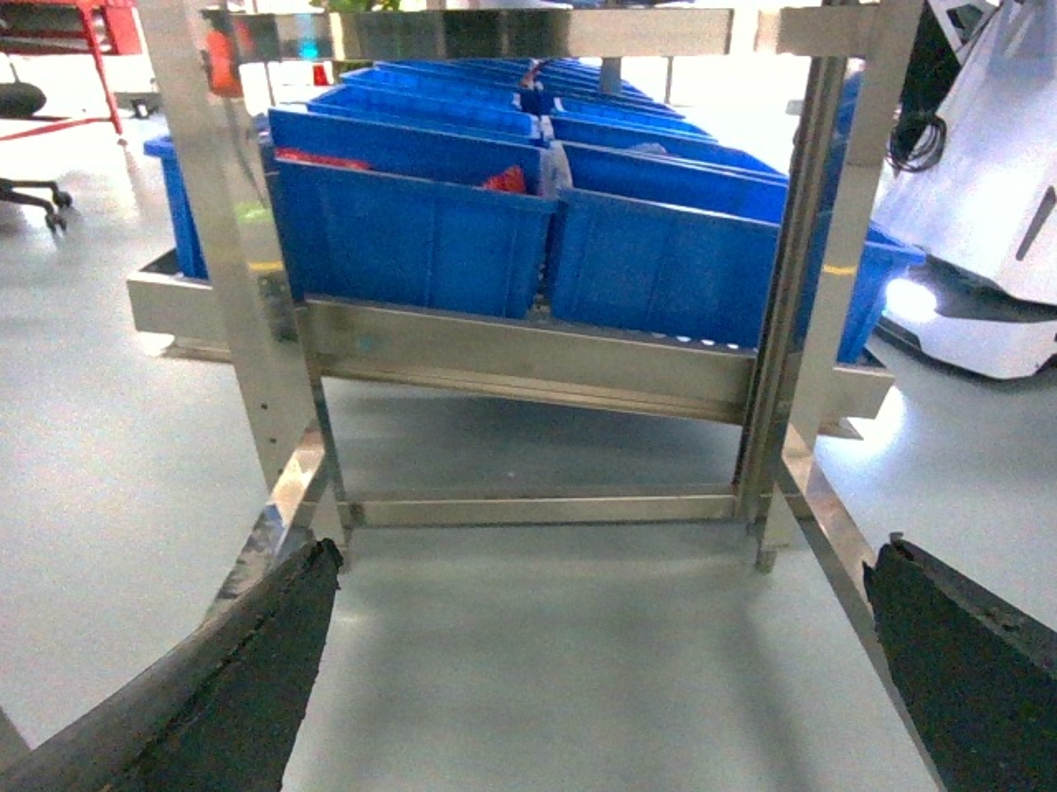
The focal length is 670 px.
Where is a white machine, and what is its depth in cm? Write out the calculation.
Position in the image: (1000, 147)
Edges: (965, 61), (965, 368)
Size in the image = 368 − 61 = 307 px
Actual size ≈ 66.2 cm
Distance = focal length × actual size / size in the image = 670 × 66.2 / 307 = 144.5 cm
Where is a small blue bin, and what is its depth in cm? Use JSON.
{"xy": [185, 251], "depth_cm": 82.3}
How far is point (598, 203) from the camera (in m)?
0.789
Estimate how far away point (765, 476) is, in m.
0.836
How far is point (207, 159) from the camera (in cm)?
65.1
